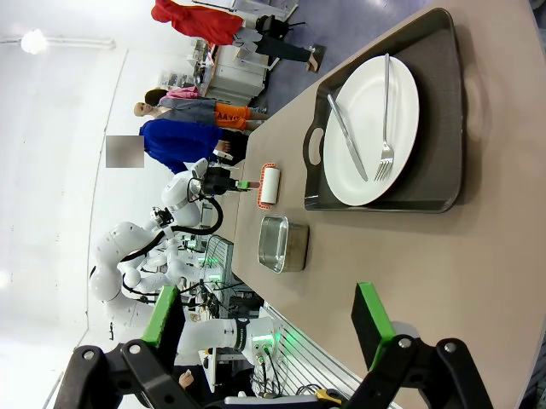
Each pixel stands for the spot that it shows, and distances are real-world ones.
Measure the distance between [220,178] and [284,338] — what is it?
0.60 m

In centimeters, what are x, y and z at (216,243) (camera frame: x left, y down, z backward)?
(49.9, 28.7, -264.5)

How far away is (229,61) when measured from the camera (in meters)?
3.70

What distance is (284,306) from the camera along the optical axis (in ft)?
2.43

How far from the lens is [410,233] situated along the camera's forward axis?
1.301ft

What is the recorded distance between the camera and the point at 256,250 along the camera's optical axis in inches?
39.42

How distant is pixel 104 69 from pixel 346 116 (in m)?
4.87

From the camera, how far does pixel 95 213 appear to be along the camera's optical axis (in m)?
4.10

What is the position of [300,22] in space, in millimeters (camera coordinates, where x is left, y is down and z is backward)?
(-314, -2205, -3174)

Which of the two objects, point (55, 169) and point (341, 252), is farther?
point (55, 169)

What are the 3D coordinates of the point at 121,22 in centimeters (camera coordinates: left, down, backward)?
(228.6, -281.7, -364.8)

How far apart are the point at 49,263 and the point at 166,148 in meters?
3.08

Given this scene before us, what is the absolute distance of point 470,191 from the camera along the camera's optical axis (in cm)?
31.1

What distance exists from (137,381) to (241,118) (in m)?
3.22

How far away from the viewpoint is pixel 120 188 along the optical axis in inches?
166.89

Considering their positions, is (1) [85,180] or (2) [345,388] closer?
(2) [345,388]

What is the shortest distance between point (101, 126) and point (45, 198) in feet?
4.54

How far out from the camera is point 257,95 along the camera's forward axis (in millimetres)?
4379

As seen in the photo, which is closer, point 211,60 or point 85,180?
point 211,60

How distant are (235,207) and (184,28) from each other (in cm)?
161.7

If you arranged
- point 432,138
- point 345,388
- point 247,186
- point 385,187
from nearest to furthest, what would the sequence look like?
1. point 432,138
2. point 385,187
3. point 345,388
4. point 247,186

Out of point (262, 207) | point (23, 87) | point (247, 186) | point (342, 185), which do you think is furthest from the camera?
point (23, 87)

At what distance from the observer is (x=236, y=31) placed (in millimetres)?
2369
